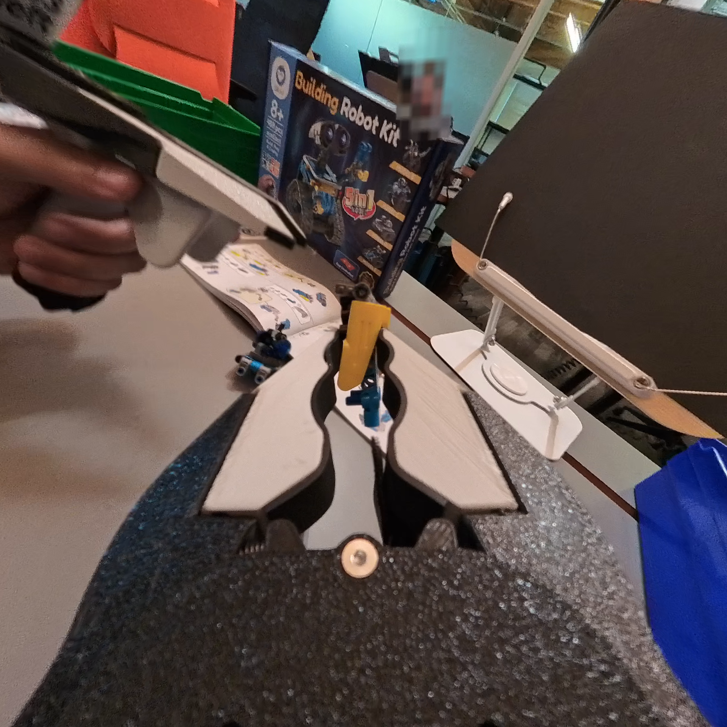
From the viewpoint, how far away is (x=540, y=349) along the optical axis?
2.605 meters

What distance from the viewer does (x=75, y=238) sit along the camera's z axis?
6.49 inches

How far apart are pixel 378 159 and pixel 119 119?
337 millimetres

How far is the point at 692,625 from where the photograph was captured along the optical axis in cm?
22.4

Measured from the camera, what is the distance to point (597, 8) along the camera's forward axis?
2922mm

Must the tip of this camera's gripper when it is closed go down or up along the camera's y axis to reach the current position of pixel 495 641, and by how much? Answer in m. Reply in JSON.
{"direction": "down", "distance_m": 0.054}

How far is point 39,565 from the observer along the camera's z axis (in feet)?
0.476

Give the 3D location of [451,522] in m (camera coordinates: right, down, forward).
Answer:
(0.018, 0.032, 0.062)

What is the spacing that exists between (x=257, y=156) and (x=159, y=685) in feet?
2.241

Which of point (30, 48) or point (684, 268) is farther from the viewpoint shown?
point (684, 268)

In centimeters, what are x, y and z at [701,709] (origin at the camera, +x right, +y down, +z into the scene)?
(20.8, 21.3, 18.7)

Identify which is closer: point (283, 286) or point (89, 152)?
point (89, 152)

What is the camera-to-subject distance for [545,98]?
354mm

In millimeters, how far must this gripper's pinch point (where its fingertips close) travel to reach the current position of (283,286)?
256

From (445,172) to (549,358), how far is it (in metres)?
2.623

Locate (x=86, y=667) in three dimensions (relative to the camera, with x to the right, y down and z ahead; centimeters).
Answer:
(-3.9, 4.3, 4.3)

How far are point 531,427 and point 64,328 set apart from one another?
49.2cm

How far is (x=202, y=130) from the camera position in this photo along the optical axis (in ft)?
1.528

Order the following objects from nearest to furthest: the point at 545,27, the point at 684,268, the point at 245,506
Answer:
the point at 245,506
the point at 684,268
the point at 545,27

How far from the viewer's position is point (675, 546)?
282 mm

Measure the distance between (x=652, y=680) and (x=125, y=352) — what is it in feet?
1.021

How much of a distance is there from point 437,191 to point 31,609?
49.2cm

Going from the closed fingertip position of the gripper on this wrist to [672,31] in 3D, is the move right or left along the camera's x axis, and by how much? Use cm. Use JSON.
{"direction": "right", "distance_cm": 30.5}

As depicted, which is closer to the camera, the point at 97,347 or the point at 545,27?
the point at 97,347

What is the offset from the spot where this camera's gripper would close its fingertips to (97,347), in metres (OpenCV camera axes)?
(-0.207, 0.002, 0.086)

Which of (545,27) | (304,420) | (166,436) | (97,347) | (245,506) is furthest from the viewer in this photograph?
(545,27)

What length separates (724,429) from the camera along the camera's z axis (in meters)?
0.251
